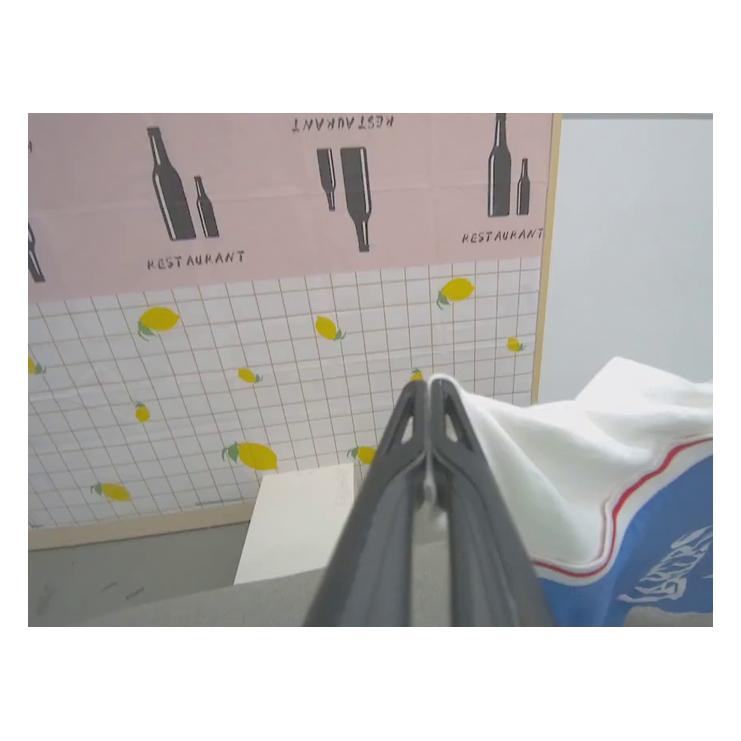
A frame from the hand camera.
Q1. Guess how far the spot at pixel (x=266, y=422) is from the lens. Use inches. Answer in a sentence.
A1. Seen from the camera, the spot at pixel (x=266, y=422) lies at a depth of 36.3 in.

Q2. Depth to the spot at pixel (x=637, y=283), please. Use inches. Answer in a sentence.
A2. In this image, the depth of the spot at pixel (x=637, y=283) is roughly 40.9 in.

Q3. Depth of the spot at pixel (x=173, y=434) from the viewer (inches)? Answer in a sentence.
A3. Seen from the camera, the spot at pixel (x=173, y=434) lies at a depth of 36.2 in.

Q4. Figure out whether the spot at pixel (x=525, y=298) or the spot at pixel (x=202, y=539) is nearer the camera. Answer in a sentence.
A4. Between the spot at pixel (x=202, y=539) and the spot at pixel (x=525, y=298), the one more in the foreground is the spot at pixel (x=525, y=298).

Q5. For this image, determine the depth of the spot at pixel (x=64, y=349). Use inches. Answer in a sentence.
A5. The scene depth at the spot at pixel (x=64, y=349) is 31.9 in.

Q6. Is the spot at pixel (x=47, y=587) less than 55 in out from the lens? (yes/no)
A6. Yes.

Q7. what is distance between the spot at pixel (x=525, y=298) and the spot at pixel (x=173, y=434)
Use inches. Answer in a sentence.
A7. As the crow flies, the spot at pixel (x=525, y=298) to the spot at pixel (x=173, y=434) is 32.9 in.

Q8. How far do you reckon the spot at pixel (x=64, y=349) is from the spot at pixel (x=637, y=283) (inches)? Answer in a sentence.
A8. The straight-line distance between the spot at pixel (x=64, y=349) and the spot at pixel (x=637, y=283) is 54.7 in.

